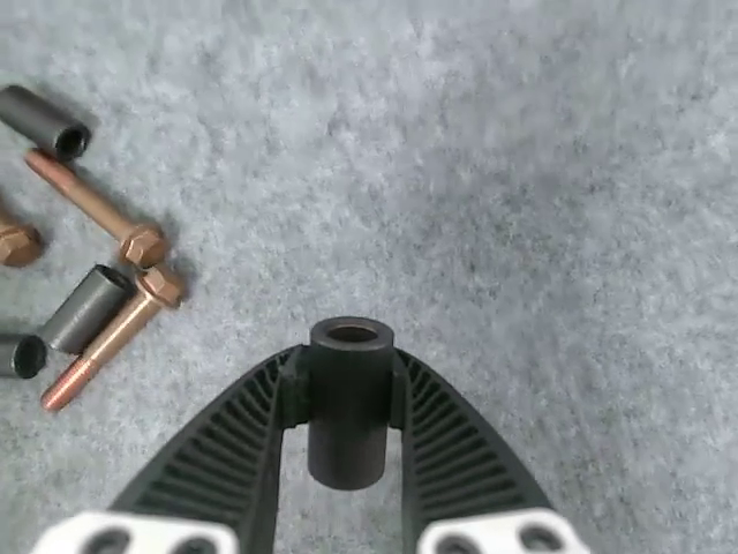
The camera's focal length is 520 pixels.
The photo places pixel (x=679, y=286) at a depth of 209 mm.
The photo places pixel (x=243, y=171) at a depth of 224 mm.
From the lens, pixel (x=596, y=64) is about 219 mm away.
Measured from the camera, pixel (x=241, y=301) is 219 mm away.
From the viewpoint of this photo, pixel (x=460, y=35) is 223 mm away.
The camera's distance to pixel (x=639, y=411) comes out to 205 mm.
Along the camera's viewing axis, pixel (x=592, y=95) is 218 mm out.
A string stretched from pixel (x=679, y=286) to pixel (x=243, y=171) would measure 186 mm.
